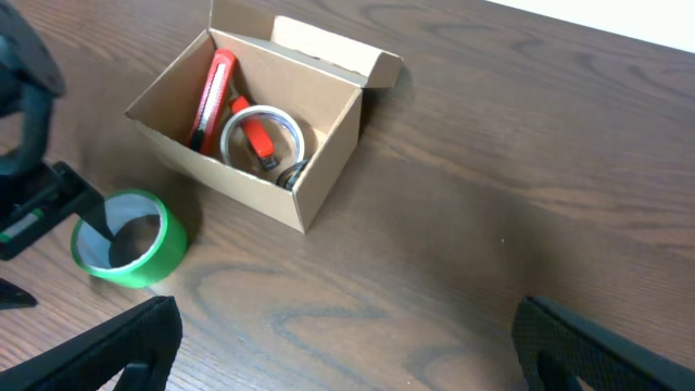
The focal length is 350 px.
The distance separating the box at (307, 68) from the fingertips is 0.325 metres.
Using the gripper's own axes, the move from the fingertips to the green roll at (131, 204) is 0.224 metres left, 0.091 metres down and 0.255 metres forward.
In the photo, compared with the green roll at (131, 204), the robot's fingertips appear lower.
